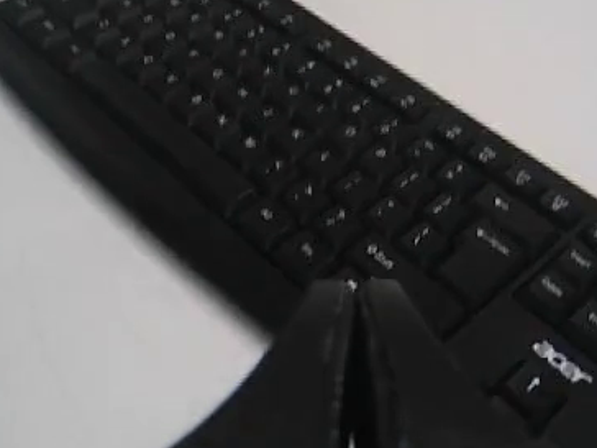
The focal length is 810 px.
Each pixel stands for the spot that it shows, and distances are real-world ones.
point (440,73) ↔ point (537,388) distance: 0.20 m
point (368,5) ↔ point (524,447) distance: 0.42 m
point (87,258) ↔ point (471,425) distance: 0.27 m
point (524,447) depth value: 0.07 m
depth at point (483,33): 0.46 m
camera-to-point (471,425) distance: 0.08 m
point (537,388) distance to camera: 0.28 m
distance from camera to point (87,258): 0.33 m
